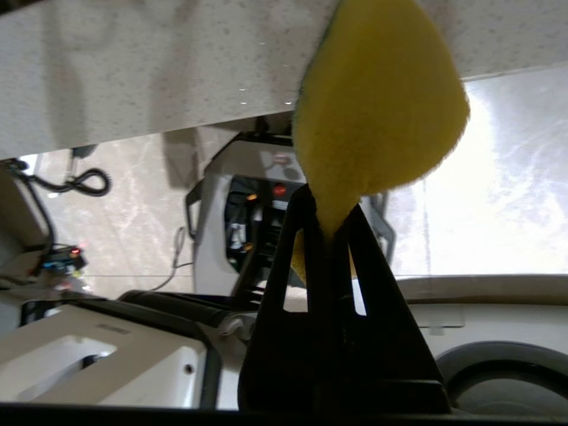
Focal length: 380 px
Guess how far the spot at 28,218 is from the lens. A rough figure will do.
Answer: about 155 centimetres
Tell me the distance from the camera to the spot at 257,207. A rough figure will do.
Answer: about 102 centimetres
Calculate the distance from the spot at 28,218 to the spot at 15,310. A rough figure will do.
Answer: about 132 centimetres
